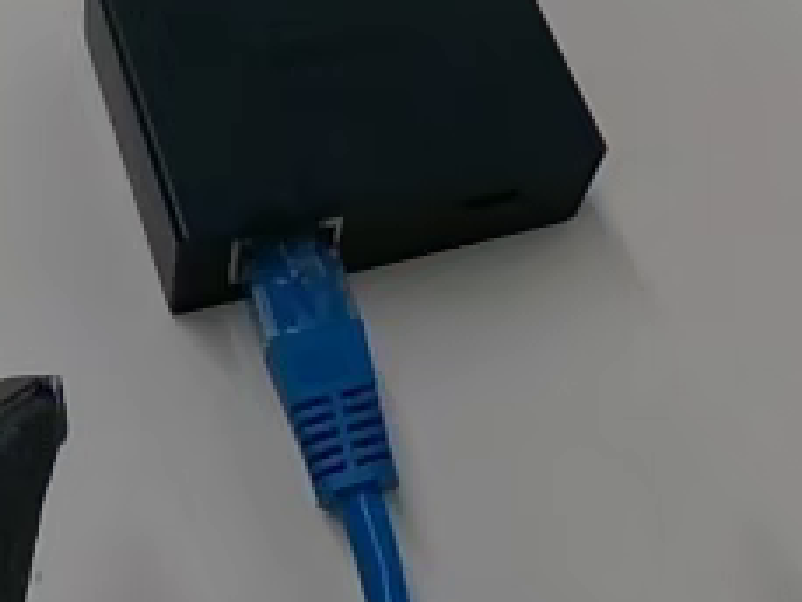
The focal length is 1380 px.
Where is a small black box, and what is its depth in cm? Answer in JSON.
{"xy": [341, 71], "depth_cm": 16.8}
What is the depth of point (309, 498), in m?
0.158
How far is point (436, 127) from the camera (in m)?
0.167
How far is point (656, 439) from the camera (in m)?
0.172
